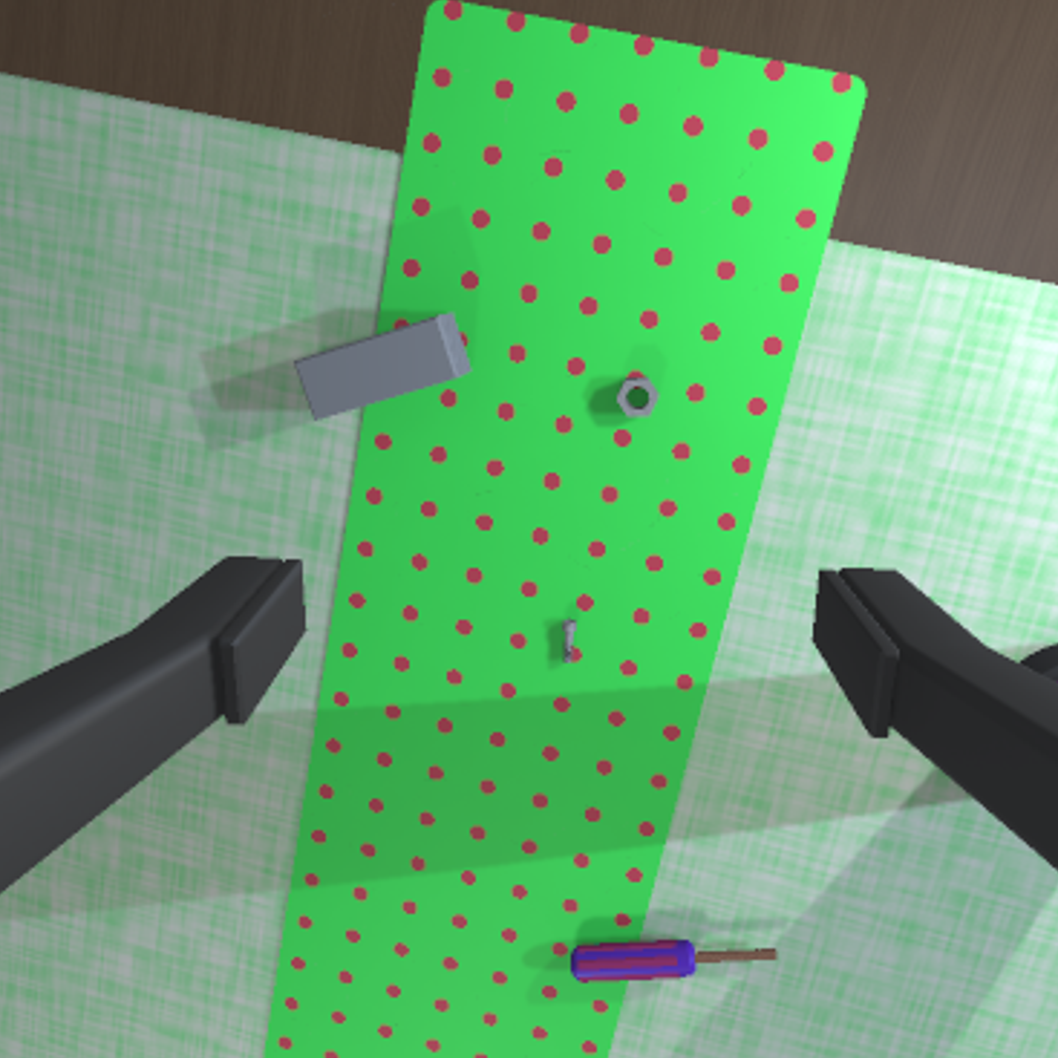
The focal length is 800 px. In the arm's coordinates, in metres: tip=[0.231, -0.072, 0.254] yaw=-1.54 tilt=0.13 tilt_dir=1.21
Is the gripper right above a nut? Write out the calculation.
Nut: pixel (638, 410)
Spot straight below the gripper: (632, 366)
Offset right in the picture ≈ 0.004 m
Offset up in the picture ≈ -0.022 m
Picture right, in the arm's axes = (cos(yaw), sin(yaw)) = (cos(-1.54), sin(-1.54)) = (0.031, -1.000)
Picture up, in the arm's axes = (-sin(yaw), cos(yaw)) = (1.000, 0.031)
Move = offset right × picture right + offset up × picture up = 0.004 × (0.031, -1.000) + (-0.022) × (1.000, 0.031) = (-0.022, -0.005) m
Goal = tip + move = (0.231, -0.072) + (-0.022, -0.005) = (0.209, -0.077) m
Length of the move = √((-0.022)² + (-0.005)²) = 0.023 m
Lined up (within 0.02 m)? 0.023 ≥ 0.02, so no
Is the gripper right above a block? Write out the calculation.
Block: pixel (384, 367)
Spot straight below the gripper: (632, 366)
Offset right in the picture ≈ -0.124 m
Offset up in the picture ≈ -0.001 m
Picture right, in the arm's axes = (cos(yaw), sin(yaw)) = (cos(-1.54), sin(-1.54)) = (0.031, -1.000)
Picture up, in the arm's axes = (-sin(yaw), cos(yaw)) = (1.000, 0.031)
Move = offset right × picture right + offset up × picture up = -0.124 × (0.031, -1.000) + (-0.001) × (1.000, 0.031) = (-0.005, 0.124) m
Goal = tip + move = (0.231, -0.072) + (-0.005, 0.124) = (0.226, 0.052) m
Length of the move = √((-0.005)² + 0.124²) = 0.124 m
Lined up (within 0.02 m)? 0.124 ≥ 0.02, so no
